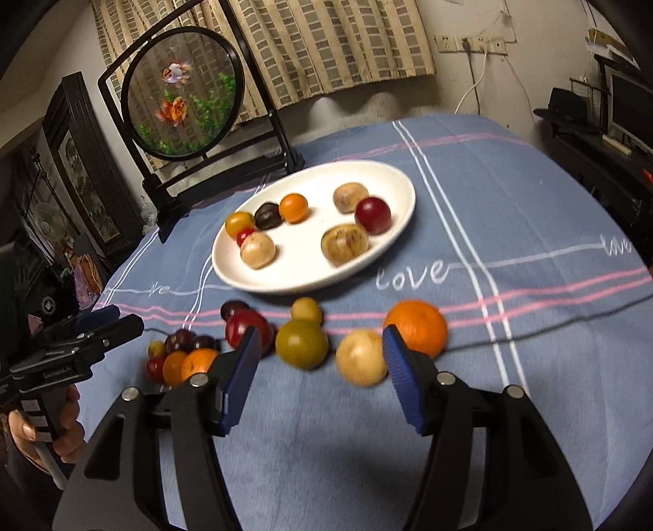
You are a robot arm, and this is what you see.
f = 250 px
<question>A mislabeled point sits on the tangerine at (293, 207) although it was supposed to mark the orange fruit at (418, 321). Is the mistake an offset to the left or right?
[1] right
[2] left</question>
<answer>[2] left</answer>
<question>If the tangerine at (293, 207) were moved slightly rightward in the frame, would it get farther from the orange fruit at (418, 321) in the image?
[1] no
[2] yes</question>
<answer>[1] no</answer>
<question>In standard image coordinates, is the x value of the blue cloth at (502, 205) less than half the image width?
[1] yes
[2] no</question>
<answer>[2] no</answer>
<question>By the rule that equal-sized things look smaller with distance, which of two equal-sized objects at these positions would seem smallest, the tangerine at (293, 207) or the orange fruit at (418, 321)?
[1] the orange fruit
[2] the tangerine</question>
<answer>[2] the tangerine</answer>
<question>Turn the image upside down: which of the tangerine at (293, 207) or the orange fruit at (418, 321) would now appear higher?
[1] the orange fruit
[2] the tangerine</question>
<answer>[1] the orange fruit</answer>
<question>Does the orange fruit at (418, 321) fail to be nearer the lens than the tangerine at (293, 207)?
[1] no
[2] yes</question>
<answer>[1] no</answer>
